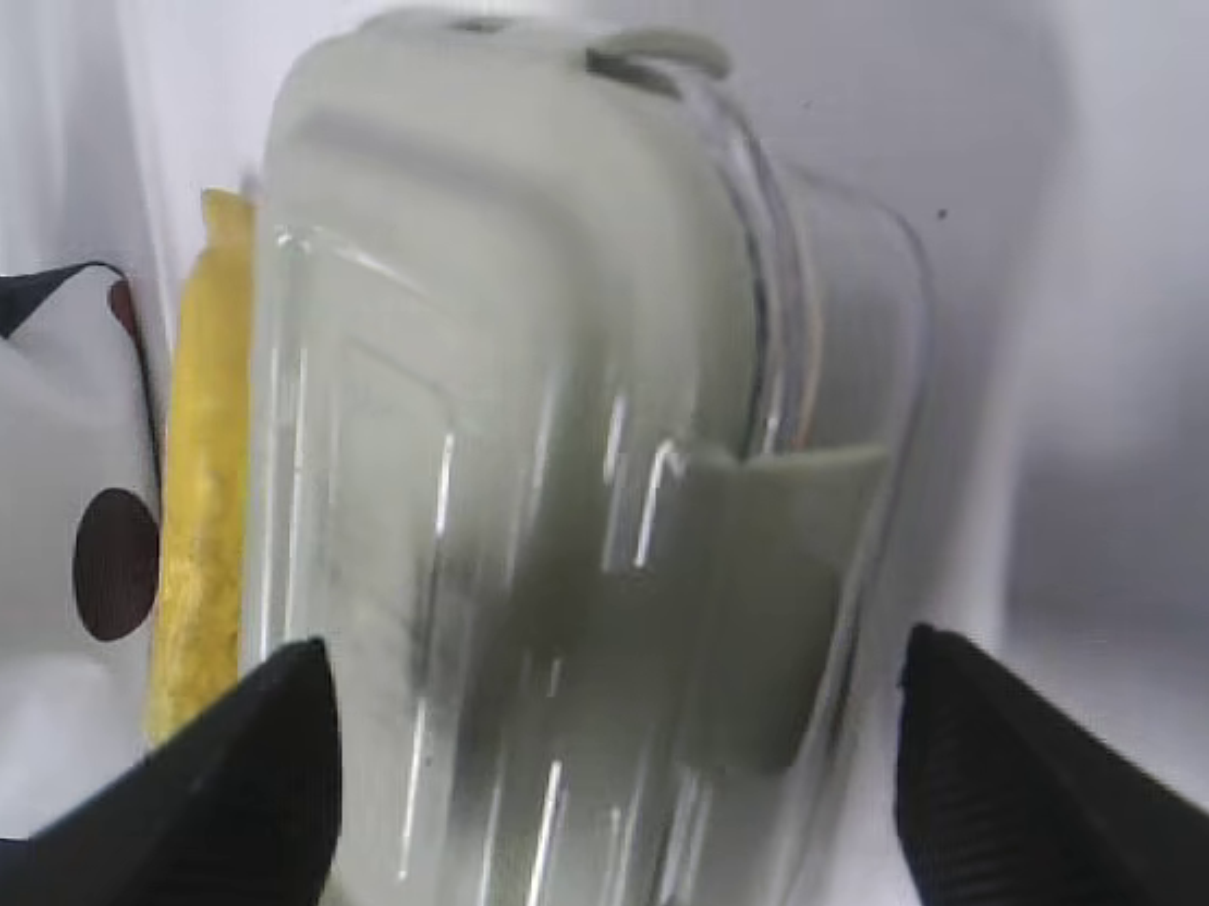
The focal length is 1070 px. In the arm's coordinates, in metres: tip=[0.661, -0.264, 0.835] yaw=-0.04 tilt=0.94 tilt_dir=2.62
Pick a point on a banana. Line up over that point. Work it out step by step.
Banana: at (203, 480)
Where the gripper would land: (615, 706)
Offset right in the picture: about -0.181 m
Offset up in the picture: about 0.021 m
Picture right, in the arm's axes = (cos(yaw), sin(yaw)) = (cos(-0.04), sin(-0.04)) = (0.999, -0.040)
Picture up, in the arm's axes = (-sin(yaw), cos(yaw)) = (0.040, 0.999)
Move = offset right * picture right + offset up * picture up = -0.181 * (0.999, -0.040) + 0.021 * (0.040, 0.999) = (-0.180, 0.028) m
New position = tip + move = (0.661, -0.264) + (-0.180, 0.028) = (0.481, -0.236) m
Length of the move = sqrt((-0.180)^2 + 0.028^2) = 0.182 m
Lined up to begin with (within 0.02 m)? 0.182 >= 0.02, so no
